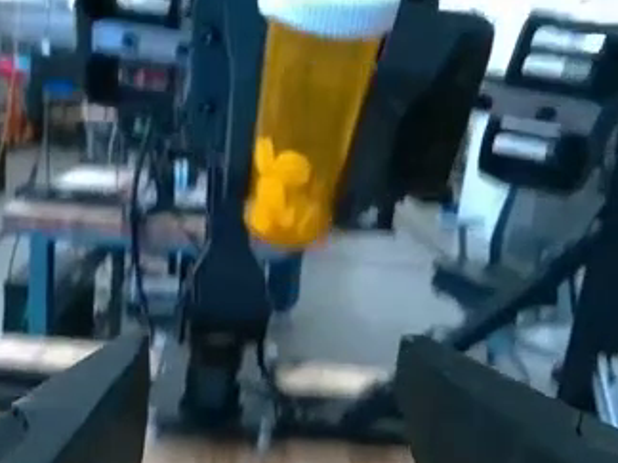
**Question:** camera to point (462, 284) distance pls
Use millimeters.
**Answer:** ~2980 mm

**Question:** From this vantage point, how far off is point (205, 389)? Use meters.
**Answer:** ~0.585 m

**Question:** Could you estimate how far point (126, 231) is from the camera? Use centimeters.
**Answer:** ~161.9 cm

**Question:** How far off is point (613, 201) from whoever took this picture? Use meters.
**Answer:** ~0.573 m

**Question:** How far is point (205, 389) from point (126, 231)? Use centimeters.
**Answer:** ~111.6 cm

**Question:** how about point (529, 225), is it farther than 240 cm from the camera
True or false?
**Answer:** True

